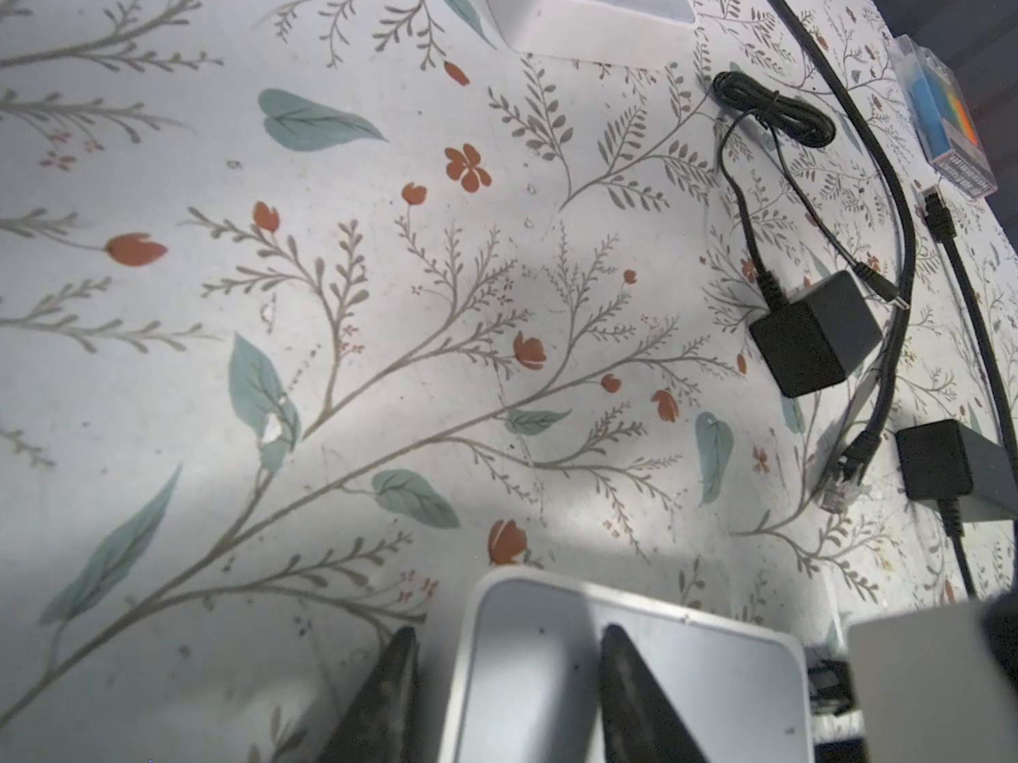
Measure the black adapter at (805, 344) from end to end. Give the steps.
Real span ≈ 5.1 cm
Endpoints: (767, 365), (869, 310)
Apparent span = √((869 − 767)² + (365 − 310)²) = 116 px
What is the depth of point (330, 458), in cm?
10.5
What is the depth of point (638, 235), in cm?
18.3
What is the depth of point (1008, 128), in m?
0.48
